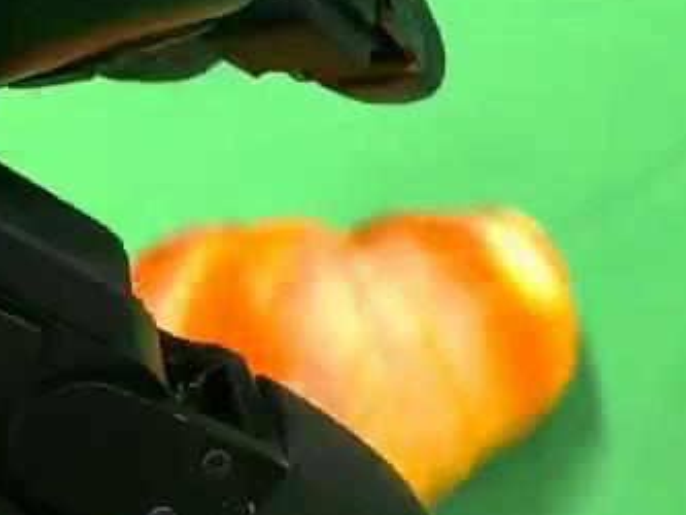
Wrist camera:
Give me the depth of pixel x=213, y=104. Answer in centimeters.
40.6 centimeters
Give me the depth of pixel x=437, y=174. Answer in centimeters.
27.7 centimeters
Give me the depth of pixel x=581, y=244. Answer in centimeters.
22.0 centimeters
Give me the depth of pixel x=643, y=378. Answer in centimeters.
17.1 centimeters
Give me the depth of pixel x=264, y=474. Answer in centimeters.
8.9 centimeters
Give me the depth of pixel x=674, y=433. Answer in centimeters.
15.6 centimeters
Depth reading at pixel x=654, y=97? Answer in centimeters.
29.4 centimeters
